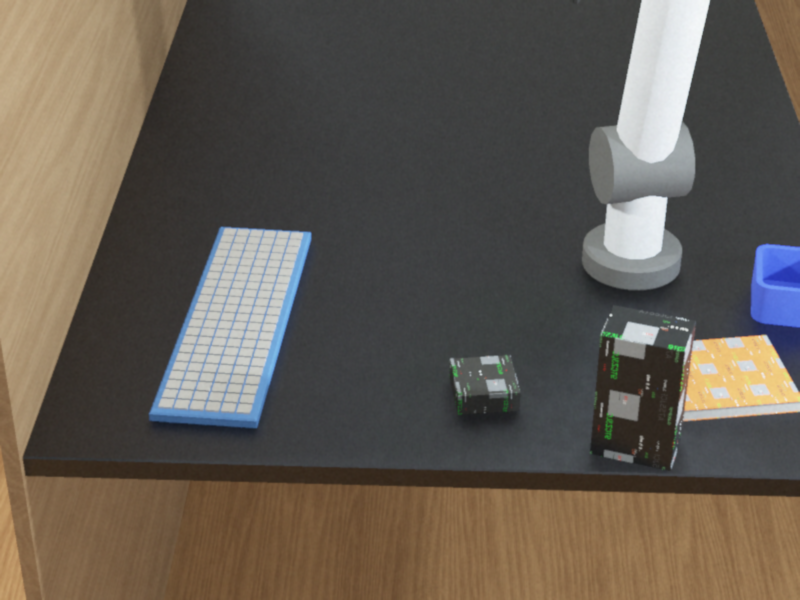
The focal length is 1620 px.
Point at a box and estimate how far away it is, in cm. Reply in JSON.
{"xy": [641, 387], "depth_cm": 182.7}
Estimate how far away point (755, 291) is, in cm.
212.2
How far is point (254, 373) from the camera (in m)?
2.003
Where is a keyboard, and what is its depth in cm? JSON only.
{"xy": [233, 329], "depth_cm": 208.3}
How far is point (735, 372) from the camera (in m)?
2.011
